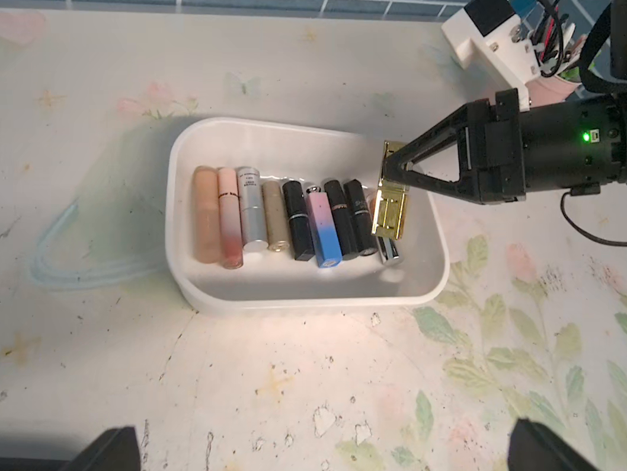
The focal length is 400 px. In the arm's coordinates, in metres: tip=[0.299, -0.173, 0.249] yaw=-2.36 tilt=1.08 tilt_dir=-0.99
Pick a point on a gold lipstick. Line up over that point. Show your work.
Gold lipstick: at (391, 210)
Where the gripper would land: (205, 464)
Gap right in the image ≈ 0.114 m
Gap up in the image ≈ 0.169 m
Image right, in the arm's axes = (cos(yaw), sin(yaw)) = (cos(-2.36), sin(-2.36)) = (-0.710, -0.704)
Image up, in the arm's axes = (-sin(yaw), cos(yaw)) = (0.704, -0.710)
Move = gap right · image right + gap up · image up = 0.114 · (-0.710, -0.704) + 0.169 · (0.704, -0.710) = (0.038, -0.200) m
New position = tip + move = (0.299, -0.173) + (0.038, -0.200) = (0.337, -0.373) m
Length of the move = √(0.038² + (-0.200)²) = 0.204 m
Lined up to begin with (within 0.02 m)? 0.204 ≥ 0.02, so no
